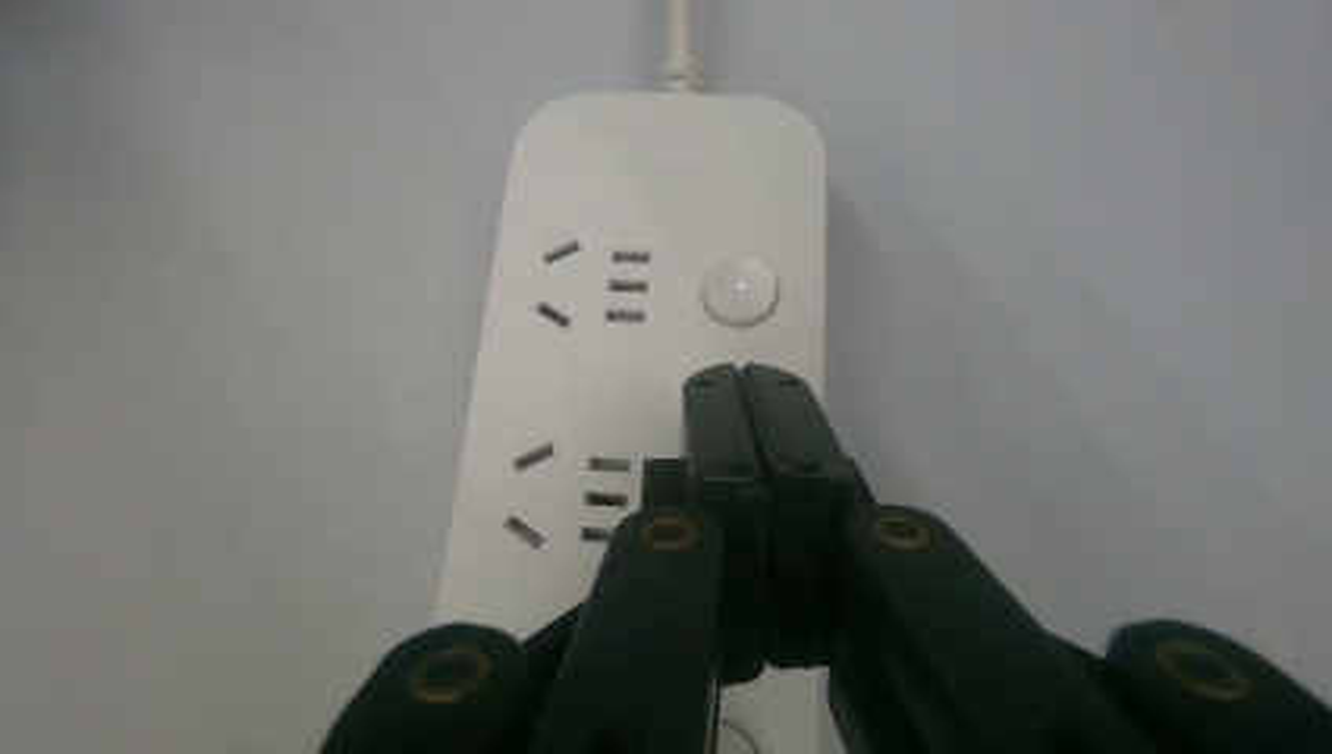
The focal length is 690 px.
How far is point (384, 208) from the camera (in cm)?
18.1
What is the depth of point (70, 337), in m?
0.174
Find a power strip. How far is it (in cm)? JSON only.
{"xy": [664, 249], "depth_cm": 13.8}
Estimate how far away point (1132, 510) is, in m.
0.148
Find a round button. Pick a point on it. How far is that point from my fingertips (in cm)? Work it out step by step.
Where the fingertips would meet: pixel (719, 416), depth ≈ 11.2 cm
Round button: pixel (736, 278), depth ≈ 13.4 cm
Forward = object depth - fingertip depth = 13.4 - 11.2 = 2.2 cm
Right of the fingertips ≈ 0.5 cm
Down from the fingertips ≈ -2.6 cm
Total distance = sqrt(forward^2 + right^2 + down^2) = sqrt(2.2^2 + 0.5^2 + (-2.6)^2) = 3.4 cm
